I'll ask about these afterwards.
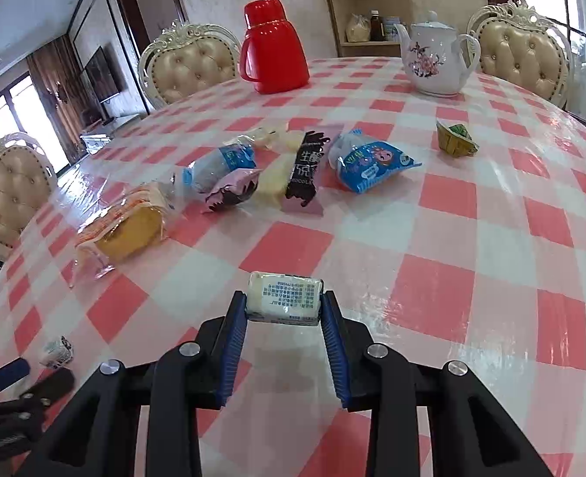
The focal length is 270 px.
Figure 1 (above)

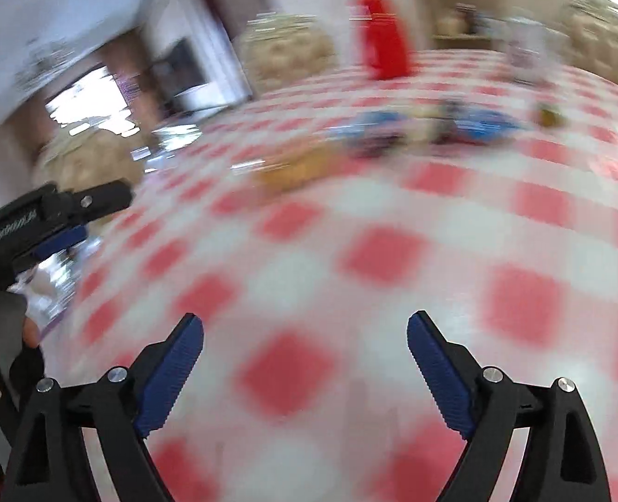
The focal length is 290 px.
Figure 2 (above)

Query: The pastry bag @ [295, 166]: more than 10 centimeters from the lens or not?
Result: Yes
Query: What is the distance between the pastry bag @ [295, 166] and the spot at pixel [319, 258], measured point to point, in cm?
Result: Around 12.2 centimeters
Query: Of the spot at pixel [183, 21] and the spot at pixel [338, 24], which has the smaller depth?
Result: The spot at pixel [338, 24]
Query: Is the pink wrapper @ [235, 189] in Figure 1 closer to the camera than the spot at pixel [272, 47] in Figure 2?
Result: Yes
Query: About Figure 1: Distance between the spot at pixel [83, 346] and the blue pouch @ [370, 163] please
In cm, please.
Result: Around 29.5 centimeters
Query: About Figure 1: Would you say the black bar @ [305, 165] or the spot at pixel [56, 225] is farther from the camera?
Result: The spot at pixel [56, 225]
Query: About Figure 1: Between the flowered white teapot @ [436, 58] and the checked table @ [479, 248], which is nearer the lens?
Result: The checked table
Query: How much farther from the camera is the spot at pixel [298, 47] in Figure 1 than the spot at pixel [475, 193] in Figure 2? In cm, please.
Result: 27.4 centimeters
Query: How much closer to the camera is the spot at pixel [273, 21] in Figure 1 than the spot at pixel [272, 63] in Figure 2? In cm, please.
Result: 70.9 centimeters
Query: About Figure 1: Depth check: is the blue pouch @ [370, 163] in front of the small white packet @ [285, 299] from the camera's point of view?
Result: No
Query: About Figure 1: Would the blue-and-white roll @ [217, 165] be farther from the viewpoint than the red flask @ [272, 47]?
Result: No
